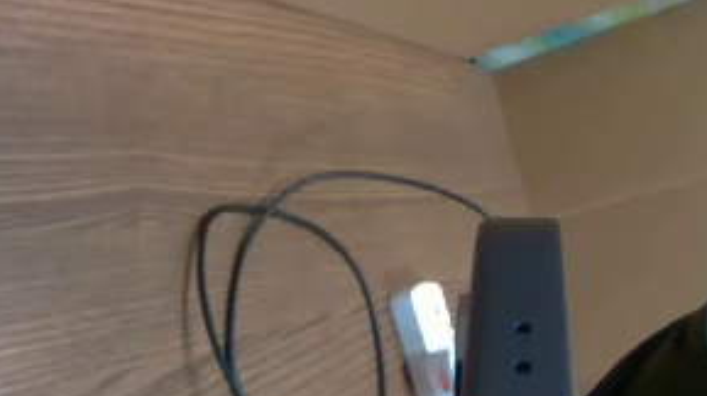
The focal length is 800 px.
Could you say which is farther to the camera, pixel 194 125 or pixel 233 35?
pixel 233 35

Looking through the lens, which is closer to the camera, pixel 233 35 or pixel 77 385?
pixel 77 385

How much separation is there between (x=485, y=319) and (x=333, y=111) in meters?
0.63

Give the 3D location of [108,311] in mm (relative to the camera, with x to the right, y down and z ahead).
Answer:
(-130, 63, 468)

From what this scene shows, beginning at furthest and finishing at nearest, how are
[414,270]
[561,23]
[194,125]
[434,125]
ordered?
[561,23] > [434,125] > [414,270] > [194,125]

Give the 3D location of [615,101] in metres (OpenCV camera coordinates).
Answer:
(0.330, -0.124, 0.976)

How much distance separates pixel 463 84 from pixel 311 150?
35.9 cm

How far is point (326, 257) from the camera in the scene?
64.5 centimetres

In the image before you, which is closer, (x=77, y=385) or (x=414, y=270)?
(x=77, y=385)

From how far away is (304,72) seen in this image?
699 mm

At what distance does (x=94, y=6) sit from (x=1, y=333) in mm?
214

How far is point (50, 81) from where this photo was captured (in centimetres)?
48.6

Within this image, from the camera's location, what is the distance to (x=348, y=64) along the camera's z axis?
2.507ft

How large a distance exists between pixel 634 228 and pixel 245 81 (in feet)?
1.85

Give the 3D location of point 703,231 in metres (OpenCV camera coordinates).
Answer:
(0.429, 0.038, 0.921)

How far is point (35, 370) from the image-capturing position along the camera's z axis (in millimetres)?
422

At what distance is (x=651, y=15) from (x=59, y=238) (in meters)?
0.75

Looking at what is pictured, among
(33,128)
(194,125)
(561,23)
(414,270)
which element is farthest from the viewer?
(561,23)

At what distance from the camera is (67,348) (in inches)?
17.33

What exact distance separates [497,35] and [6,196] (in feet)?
2.03

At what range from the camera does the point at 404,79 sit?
33.58 inches

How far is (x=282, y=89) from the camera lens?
0.66 metres

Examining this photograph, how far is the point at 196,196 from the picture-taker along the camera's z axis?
55.0 cm
